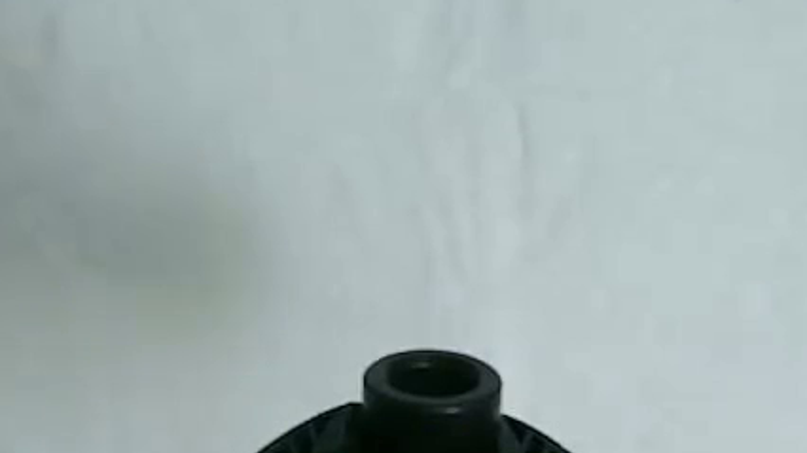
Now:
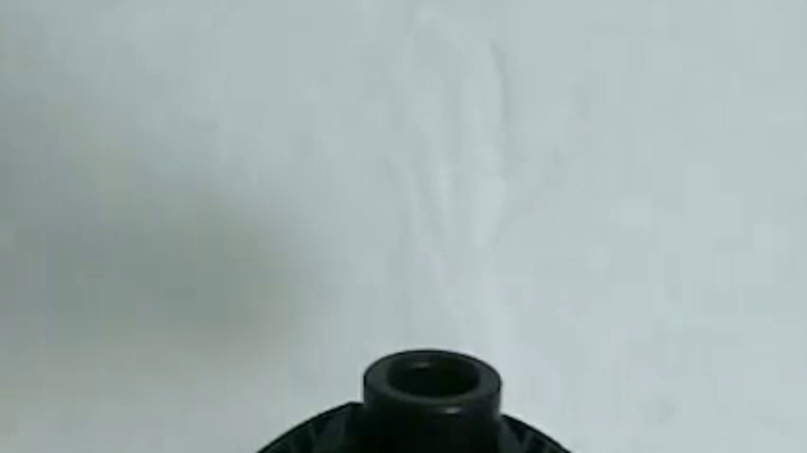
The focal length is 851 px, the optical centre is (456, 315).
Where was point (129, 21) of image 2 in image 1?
[189, 70]
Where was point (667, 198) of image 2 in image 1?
[666, 248]
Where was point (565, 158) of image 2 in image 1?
[575, 208]
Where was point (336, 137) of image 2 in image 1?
[369, 181]
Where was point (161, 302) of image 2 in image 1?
[204, 323]
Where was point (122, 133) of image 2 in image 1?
[176, 170]
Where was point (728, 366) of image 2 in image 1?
[716, 403]
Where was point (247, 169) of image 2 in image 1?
[287, 206]
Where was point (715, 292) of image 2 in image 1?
[706, 335]
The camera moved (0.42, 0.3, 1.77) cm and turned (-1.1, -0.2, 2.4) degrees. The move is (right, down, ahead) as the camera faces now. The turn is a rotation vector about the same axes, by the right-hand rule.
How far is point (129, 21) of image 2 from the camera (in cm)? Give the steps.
Same point in image 1: (189, 70)
Lens distortion: small
With the camera's turn undone = (189, 70) rotated by (1.1, 0.2, -2.4) degrees = (180, 64)
Disparity in x = 180 - 129 = 51 px
Pixels from centre = 180 - 456 = -276 px
Depth = (focal length * move right - pixels from centre * move ahead) / disparity = (851 * 0.42 - (-276) * 1.77) / 51 = (357.42 - (-488.52)) / 51 = 845.94 / 51 = 16.6 cm
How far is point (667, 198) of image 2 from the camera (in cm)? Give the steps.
Same point in image 1: (666, 248)
Lens distortion: small
With the camera's turn undone = (666, 248) rotated by (1.1, 0.2, -2.4) degrees = (666, 223)
Disparity in y = 223 - 198 = 25 px
Pixels from centre = 223 - 315 = -92 px
Depth = (focal length * move down - pixels from centre * move ahead) / disparity = (851 * 0.3 - (-92) * 1.77) / 25 = (255.3 - (-162.84)) / 25 = 418.14 / 25 = 16.7 cm
